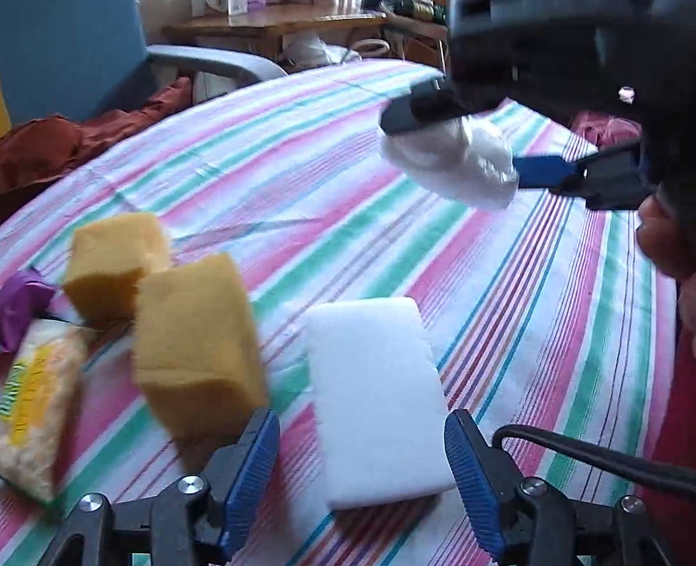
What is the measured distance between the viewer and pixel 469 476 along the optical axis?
0.09 meters

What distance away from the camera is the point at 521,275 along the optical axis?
0.23m

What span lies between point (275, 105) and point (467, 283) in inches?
12.18

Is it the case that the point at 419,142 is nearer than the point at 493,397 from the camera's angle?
Yes

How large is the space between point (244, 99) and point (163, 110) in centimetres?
15.2

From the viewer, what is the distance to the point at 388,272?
0.22m

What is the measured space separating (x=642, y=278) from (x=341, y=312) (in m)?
0.28

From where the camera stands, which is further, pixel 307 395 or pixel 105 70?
pixel 105 70

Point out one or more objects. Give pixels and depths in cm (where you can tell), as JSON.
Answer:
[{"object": "snack packet", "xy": [34, 408]}, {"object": "white sponge", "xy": [373, 396], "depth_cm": 14.6}]

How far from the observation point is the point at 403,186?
0.935ft

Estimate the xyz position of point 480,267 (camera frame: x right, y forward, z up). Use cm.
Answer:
(9.0, 23.0, 1.2)

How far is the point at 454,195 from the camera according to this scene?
0.516 ft

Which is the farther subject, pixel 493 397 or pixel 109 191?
pixel 109 191

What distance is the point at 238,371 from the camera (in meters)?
0.12

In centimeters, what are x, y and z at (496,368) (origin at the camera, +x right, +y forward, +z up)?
(8.1, 18.0, -4.6)

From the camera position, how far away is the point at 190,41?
80.7cm

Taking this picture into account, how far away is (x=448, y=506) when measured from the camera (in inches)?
5.17

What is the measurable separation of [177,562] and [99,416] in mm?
138
